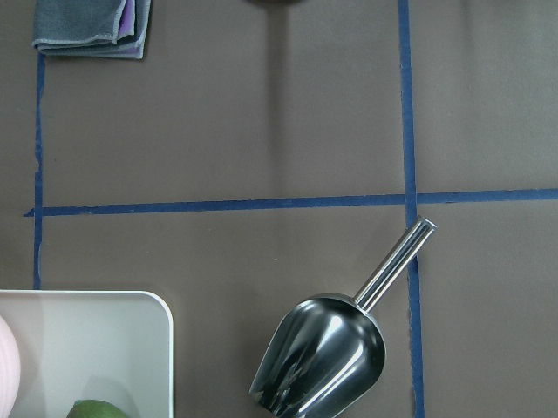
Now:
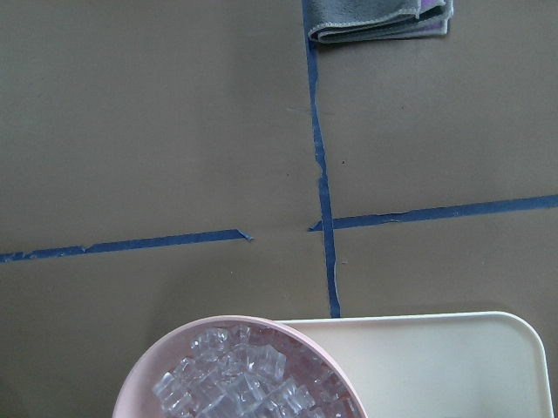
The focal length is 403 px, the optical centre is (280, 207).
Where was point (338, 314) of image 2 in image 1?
[39, 286]
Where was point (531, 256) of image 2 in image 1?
[181, 249]
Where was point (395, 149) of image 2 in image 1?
[95, 152]
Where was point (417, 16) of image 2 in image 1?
[113, 41]
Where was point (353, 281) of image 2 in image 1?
[52, 260]
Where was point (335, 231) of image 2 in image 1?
[43, 217]
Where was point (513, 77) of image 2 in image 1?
[187, 101]
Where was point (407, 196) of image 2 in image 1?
[99, 193]
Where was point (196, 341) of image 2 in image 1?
out of view
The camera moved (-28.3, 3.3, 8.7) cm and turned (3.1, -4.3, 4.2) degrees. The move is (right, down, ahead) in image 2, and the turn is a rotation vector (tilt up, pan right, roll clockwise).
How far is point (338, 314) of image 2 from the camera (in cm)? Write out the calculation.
In image 1: (39, 286)
Lens distortion: small
Without the rotation = (39, 286) rotated by (-3.1, 4.3, -4.2) degrees = (82, 321)
Parallax in x = 82 - 338 = -256 px
Pixels from centre = 82 - 280 = -198 px
Depth = (focal length * move right - pixels from centre * move ahead) / parallax = (403 * (-28.3) - (-198) * 8.7) / (-256) = (-11404.9 - (-1722.6)) / (-256) = -9682.3 / (-256) = 37.8 cm
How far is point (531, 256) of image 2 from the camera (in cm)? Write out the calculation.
In image 1: (181, 249)
Lens distortion: small
Without the rotation = (181, 249) rotated by (-3.1, 4.3, -4.2) degrees = (216, 276)
Parallax in x = 216 - 531 = -315 px
Pixels from centre = 216 - 280 = -64 px
Depth = (focal length * move right - pixels from centre * move ahead) / parallax = (403 * (-28.3) - (-64) * 8.7) / (-315) = (-11404.9 - (-556.8)) / (-315) = -10848.1 / (-315) = 34.4 cm
